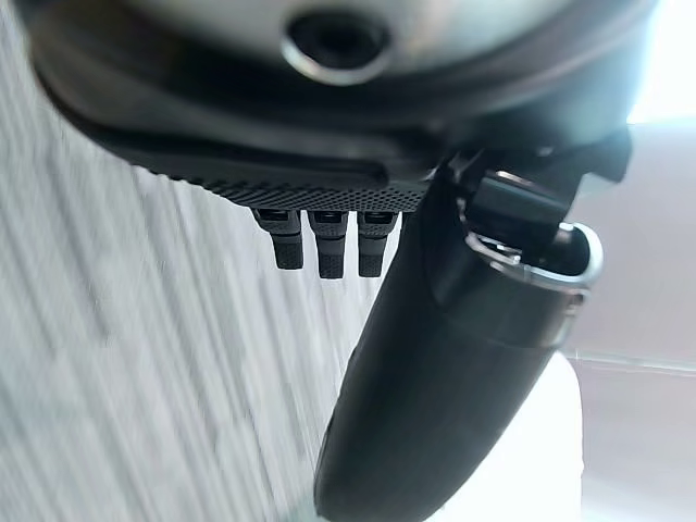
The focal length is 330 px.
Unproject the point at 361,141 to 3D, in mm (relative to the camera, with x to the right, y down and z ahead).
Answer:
(0, -25, 63)

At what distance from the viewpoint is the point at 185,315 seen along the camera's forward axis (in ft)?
2.114

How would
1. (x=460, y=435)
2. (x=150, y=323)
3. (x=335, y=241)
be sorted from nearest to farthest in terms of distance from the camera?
1. (x=460, y=435)
2. (x=335, y=241)
3. (x=150, y=323)

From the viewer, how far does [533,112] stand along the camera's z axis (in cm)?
5.7

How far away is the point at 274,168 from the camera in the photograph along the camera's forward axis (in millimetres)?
70

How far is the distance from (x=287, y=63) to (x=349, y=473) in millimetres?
92

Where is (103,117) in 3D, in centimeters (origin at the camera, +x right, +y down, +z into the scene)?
(-4.9, -3.0, 6.2)

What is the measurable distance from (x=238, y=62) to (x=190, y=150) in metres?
0.023

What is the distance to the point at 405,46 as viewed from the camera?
5.1 centimetres

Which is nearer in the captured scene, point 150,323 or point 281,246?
point 281,246

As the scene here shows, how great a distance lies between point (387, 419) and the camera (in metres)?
0.075

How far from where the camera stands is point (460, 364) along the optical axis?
0.066m

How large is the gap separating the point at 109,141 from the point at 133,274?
0.610 metres

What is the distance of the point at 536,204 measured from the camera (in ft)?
0.212

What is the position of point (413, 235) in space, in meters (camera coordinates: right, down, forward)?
(0.011, -0.008, 0.070)

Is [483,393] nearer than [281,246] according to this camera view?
Yes

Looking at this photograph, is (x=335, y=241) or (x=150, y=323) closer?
(x=335, y=241)

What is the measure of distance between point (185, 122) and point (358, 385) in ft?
0.218

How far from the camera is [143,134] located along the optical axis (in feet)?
0.212

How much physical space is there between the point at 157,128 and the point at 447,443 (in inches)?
3.47

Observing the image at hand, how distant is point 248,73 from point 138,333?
2.171 ft

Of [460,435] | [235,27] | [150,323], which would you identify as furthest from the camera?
[150,323]

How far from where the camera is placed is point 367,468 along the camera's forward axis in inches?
3.27
